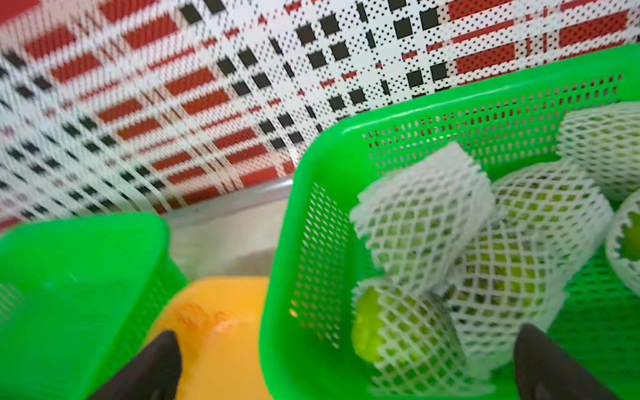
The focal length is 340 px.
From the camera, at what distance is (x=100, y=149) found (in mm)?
518

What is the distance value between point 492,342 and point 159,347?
0.209 m

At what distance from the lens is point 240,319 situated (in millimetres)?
378

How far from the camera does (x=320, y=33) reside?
1.250ft

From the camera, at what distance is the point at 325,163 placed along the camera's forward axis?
36.7cm

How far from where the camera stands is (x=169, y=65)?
41.5 cm

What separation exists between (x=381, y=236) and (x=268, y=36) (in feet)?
0.880

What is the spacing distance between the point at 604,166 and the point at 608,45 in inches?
7.82

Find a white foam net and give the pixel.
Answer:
[422, 220]

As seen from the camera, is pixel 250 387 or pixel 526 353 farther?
pixel 250 387

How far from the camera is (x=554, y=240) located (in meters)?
0.238

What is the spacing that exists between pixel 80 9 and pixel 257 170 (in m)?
0.288

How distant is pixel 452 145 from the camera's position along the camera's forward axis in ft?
0.778

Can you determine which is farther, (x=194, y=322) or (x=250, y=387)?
(x=194, y=322)

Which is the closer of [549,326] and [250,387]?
[549,326]

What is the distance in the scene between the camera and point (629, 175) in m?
0.254

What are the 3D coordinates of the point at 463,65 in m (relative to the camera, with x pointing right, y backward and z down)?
(0.181, -0.401, -0.158)

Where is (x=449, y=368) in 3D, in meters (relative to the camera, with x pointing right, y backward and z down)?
(0.089, -0.239, 0.107)
